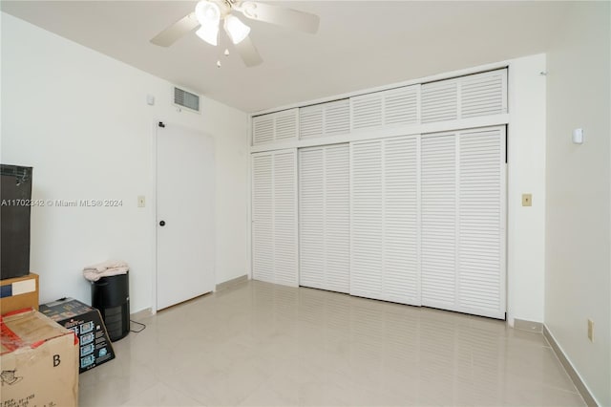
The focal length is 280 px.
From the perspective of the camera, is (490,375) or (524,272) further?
(524,272)

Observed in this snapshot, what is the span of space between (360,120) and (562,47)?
1882 millimetres

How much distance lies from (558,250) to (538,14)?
182 cm

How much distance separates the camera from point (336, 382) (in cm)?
192

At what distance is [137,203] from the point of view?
2955mm

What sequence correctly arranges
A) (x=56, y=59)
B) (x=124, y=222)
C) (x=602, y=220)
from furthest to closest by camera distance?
1. (x=124, y=222)
2. (x=56, y=59)
3. (x=602, y=220)

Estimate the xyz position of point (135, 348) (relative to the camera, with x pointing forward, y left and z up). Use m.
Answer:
(2.36, 1.43, -1.21)

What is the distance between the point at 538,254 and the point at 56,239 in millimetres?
4281

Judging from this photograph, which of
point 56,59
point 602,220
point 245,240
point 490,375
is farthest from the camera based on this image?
point 245,240

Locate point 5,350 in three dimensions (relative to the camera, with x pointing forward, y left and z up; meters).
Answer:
(1.37, 1.46, -0.71)

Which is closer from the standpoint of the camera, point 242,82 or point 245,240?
point 242,82

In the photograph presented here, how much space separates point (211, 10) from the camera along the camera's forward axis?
1.53 metres

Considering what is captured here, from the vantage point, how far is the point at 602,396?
154 cm

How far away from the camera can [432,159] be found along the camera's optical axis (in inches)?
125

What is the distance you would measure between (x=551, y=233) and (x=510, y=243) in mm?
366

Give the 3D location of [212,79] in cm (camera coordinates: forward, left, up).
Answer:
(319, 106, 140)

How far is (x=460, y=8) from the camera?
202cm

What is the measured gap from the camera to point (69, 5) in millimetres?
1993

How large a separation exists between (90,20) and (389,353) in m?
3.51

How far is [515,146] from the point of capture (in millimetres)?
2730

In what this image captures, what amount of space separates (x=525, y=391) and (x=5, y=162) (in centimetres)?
395

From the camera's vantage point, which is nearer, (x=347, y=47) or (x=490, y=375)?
(x=490, y=375)

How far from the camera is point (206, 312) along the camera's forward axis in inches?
123
